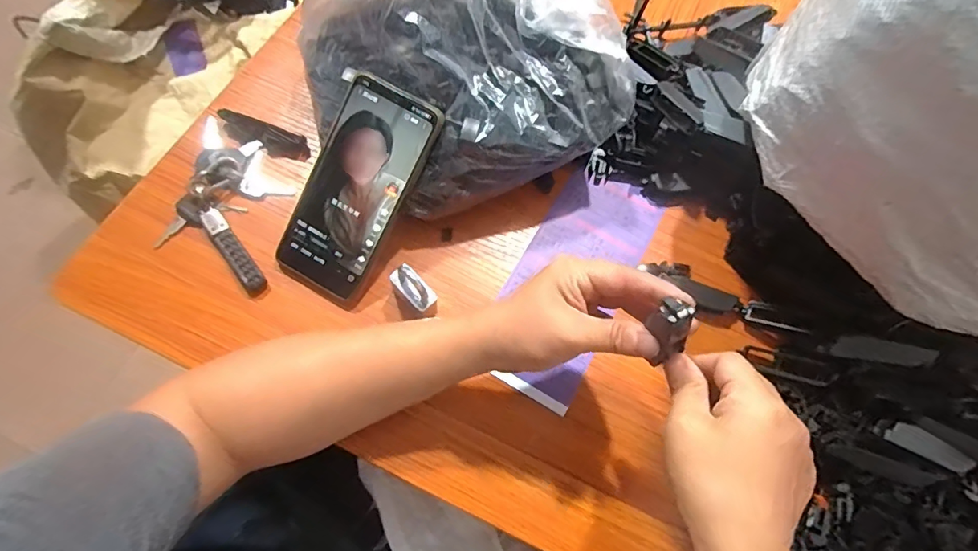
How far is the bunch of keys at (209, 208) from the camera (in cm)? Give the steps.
Edge pixels: (212, 116), (157, 248)
Physical span across the line of sight ≈ 12.1 cm
Span in pixels = √((212 − 157)² + (248 − 116)²) = 143 px
Focal length ≈ 480 px
Distance = focal length × physical span / span in pixels = 480 × 12.1 / 143 = 40.6 cm
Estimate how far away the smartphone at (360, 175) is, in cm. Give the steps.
Edge pixels: (402, 90), (311, 288)
Physical span across the line of sight ≈ 17.2 cm
Span in pixels = √((402 − 311)² + (288 − 90)²) = 218 px
Distance = focal length × physical span / span in pixels = 480 × 17.2 / 218 = 37.9 cm
